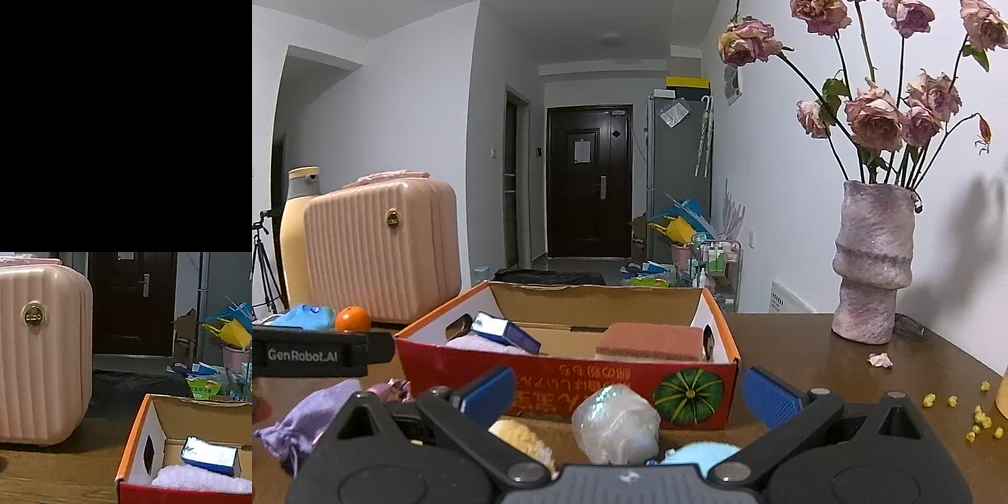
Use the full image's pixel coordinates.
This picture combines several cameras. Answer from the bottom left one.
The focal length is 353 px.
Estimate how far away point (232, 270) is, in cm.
270.8
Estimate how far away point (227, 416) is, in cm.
46.6
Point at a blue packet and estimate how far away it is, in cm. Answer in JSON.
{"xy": [211, 459], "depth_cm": 33.0}
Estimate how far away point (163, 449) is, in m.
0.45
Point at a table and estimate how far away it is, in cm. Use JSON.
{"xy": [58, 478], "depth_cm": 38.3}
